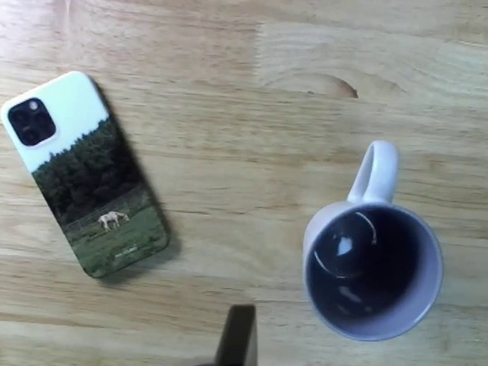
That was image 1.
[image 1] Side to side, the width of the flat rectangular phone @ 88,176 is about 0.078 meters.
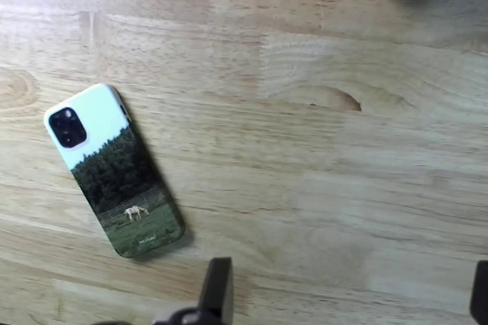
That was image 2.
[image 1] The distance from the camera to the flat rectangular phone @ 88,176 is 0.414 meters.
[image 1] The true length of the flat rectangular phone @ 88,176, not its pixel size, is 0.150 meters.
